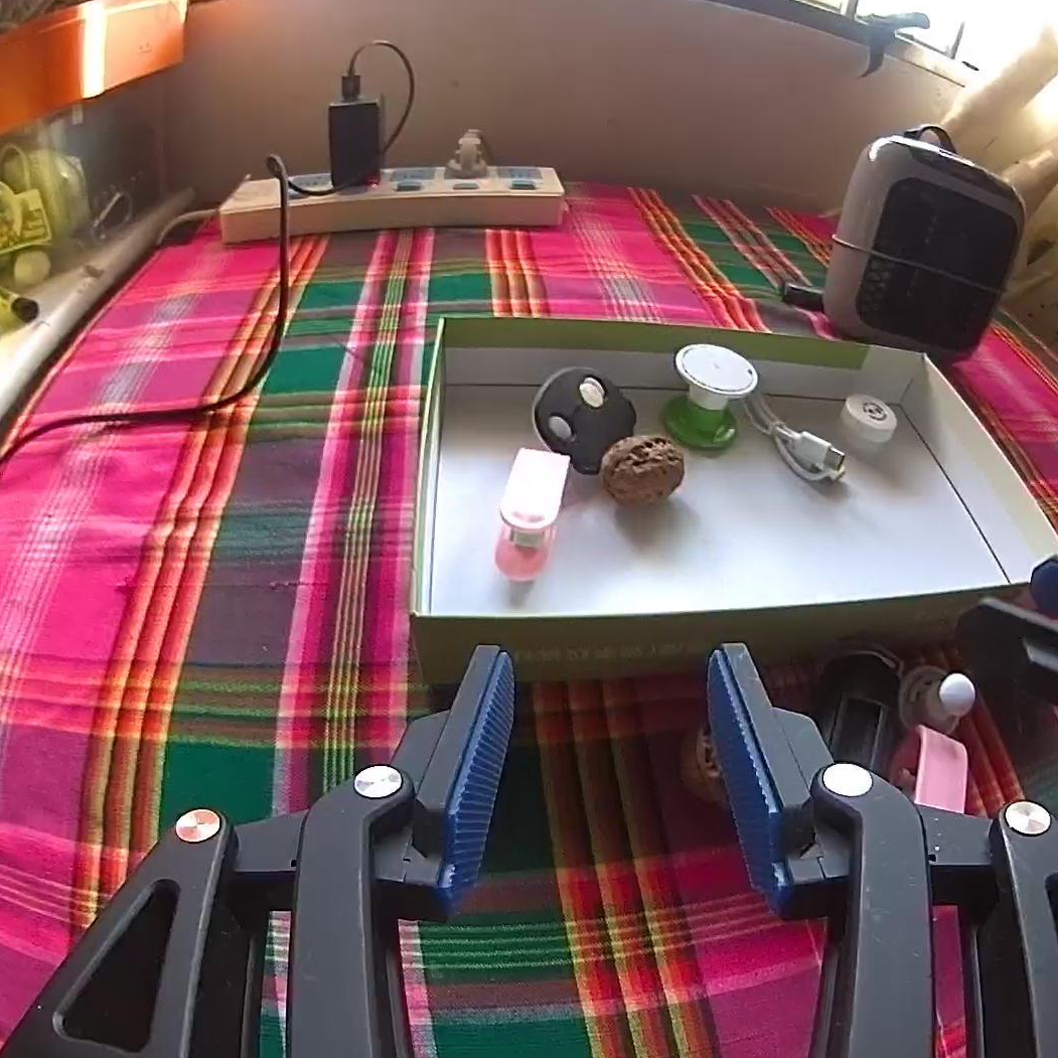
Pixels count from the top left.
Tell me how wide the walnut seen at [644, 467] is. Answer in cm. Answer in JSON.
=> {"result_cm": 2.9}
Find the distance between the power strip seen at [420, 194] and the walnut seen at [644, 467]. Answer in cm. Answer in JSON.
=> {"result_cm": 29.9}
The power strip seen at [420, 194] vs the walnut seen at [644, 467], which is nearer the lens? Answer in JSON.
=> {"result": "walnut"}
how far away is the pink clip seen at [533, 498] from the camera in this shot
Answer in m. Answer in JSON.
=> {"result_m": 0.191}
